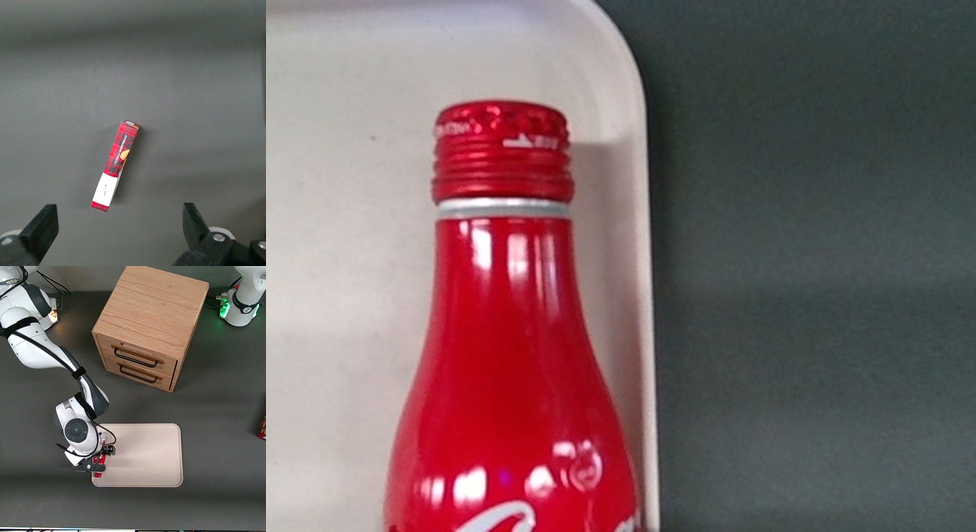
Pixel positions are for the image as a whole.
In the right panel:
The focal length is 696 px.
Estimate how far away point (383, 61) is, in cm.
17.0
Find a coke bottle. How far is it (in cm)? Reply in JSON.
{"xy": [513, 428], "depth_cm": 12.8}
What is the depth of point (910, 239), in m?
0.17
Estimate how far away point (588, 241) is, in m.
0.17
